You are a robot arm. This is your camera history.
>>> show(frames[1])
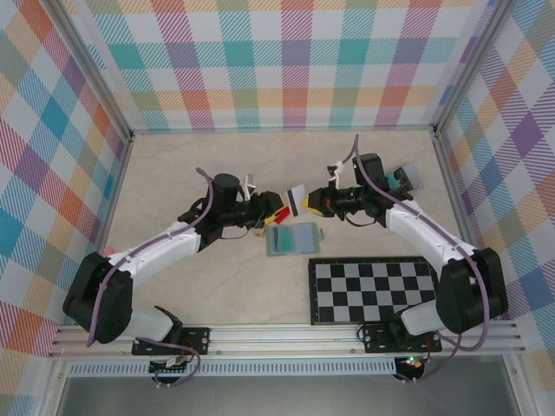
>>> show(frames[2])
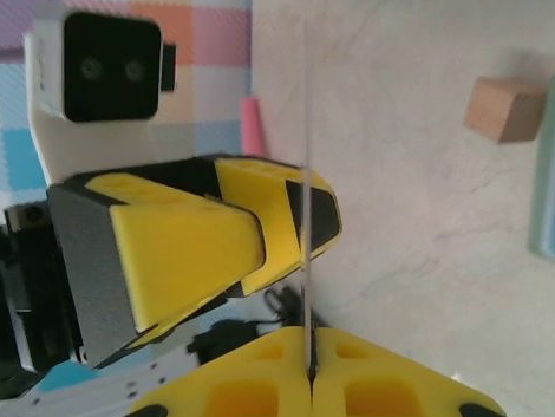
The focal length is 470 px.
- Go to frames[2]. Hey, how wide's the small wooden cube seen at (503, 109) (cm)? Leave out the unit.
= 4
